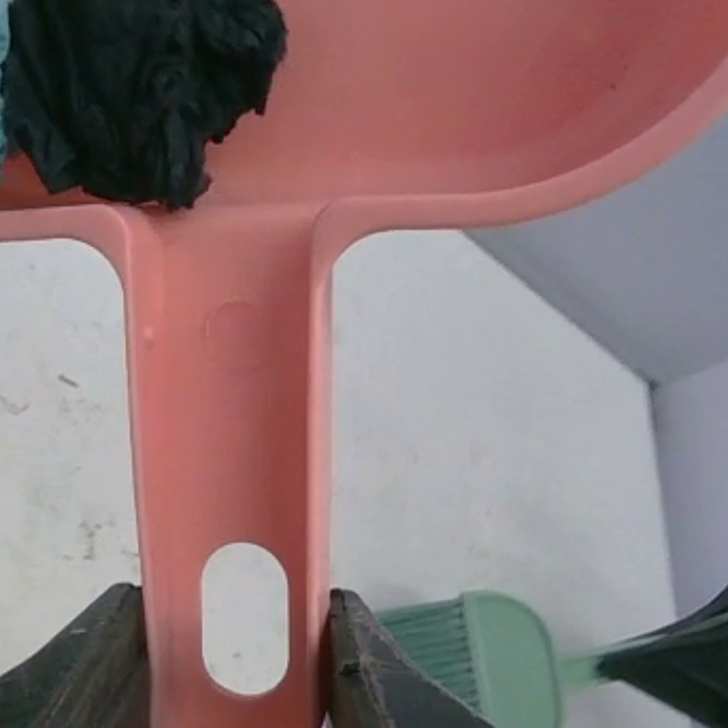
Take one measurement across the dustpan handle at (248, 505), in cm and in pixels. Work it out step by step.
Real size ≈ 2.5 cm
Edge pixels: (139, 513), (326, 500)
Size in pixels = √((326 − 139)² + (513 − 500)²) = 187 px
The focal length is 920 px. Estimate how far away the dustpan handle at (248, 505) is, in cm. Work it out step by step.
Depth = focal length × real size ÷ size in pixels = 920 × 2.5 ÷ 187 = 12.3 cm
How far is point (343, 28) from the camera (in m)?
0.128
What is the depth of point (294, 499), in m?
0.120
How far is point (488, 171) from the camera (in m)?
0.124
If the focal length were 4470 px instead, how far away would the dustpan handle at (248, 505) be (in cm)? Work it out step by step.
Depth = focal length × real size ÷ size in pixels = 4470 × 2.5 ÷ 187 = 59.8 cm
